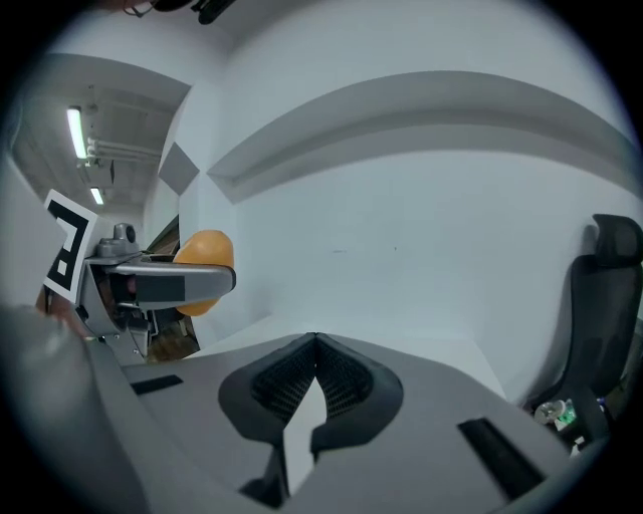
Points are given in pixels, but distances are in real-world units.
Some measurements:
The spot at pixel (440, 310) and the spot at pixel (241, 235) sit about eighty-five centimetres from each other.
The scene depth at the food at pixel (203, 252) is twelve centimetres.
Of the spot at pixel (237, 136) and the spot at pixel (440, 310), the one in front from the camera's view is the spot at pixel (440, 310).
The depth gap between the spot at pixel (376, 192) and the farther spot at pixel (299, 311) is seventeen centimetres.
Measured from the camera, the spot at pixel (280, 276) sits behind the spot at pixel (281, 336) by twelve centimetres.
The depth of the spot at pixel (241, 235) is sixty-nine centimetres.
